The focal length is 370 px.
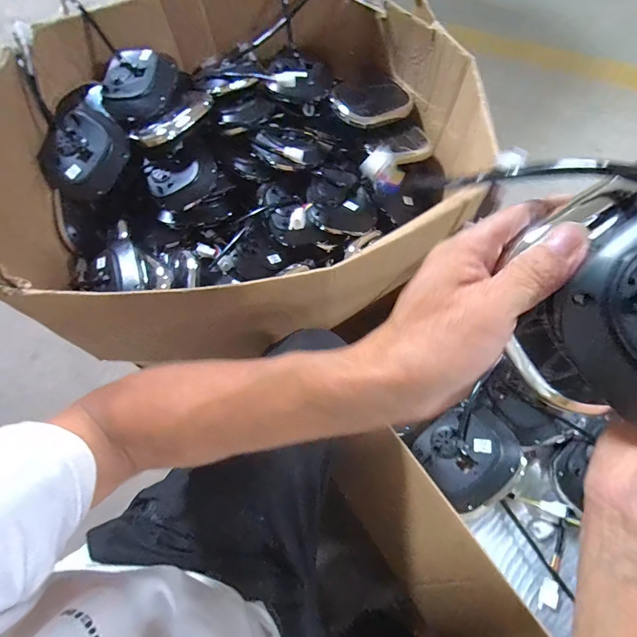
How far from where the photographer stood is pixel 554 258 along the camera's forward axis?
0.561 ft

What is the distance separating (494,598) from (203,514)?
326 mm

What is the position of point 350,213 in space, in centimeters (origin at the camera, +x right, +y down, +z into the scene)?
(5.1, -16.6, 58.5)

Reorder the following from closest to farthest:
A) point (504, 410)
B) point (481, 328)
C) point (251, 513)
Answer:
point (481, 328)
point (251, 513)
point (504, 410)

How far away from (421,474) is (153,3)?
788 mm

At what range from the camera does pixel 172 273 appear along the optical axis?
22.19 inches

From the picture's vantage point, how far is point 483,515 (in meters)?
0.53

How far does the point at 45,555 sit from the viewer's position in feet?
0.67

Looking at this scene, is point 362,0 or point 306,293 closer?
point 306,293

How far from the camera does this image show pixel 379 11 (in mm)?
580

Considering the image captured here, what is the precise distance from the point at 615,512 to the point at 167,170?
0.67 m

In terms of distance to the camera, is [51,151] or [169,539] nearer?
[169,539]

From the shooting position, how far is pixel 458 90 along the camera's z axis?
54.1 cm

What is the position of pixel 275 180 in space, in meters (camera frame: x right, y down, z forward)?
(-0.076, -0.243, 0.651)

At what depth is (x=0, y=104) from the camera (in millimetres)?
497

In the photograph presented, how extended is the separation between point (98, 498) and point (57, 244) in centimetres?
53.9

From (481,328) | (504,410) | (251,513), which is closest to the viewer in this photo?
(481,328)

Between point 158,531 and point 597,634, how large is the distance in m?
0.39

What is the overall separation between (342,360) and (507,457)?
0.39 metres

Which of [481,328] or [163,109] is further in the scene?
[163,109]

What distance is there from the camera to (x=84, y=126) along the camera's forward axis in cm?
57.3

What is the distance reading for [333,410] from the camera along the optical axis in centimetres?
20.8

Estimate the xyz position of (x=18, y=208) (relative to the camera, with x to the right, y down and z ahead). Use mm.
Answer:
(-457, -168, 562)
